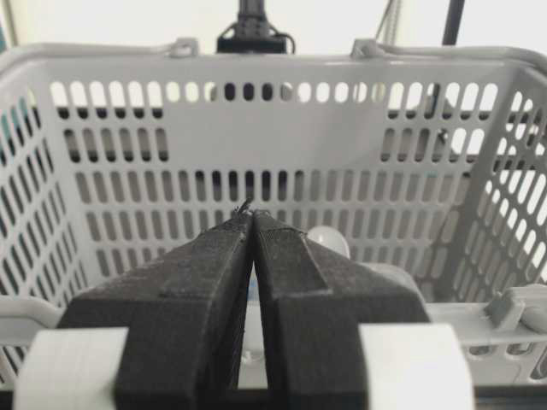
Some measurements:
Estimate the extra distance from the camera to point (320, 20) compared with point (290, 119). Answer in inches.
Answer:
26.3
